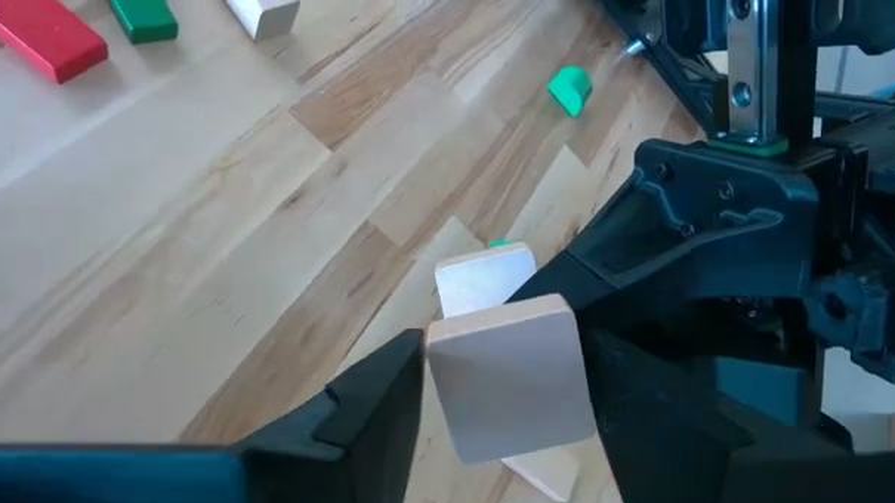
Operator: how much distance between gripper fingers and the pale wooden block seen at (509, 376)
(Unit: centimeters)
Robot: 1.2
